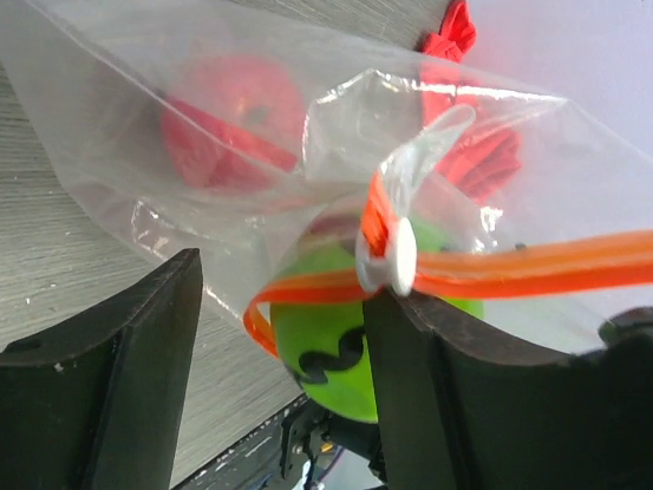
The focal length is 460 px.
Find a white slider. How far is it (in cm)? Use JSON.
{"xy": [393, 270], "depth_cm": 11.1}
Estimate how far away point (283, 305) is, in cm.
13.8
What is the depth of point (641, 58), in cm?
60.0
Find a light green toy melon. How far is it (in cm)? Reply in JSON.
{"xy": [322, 347], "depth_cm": 13.5}
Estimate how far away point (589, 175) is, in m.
0.63
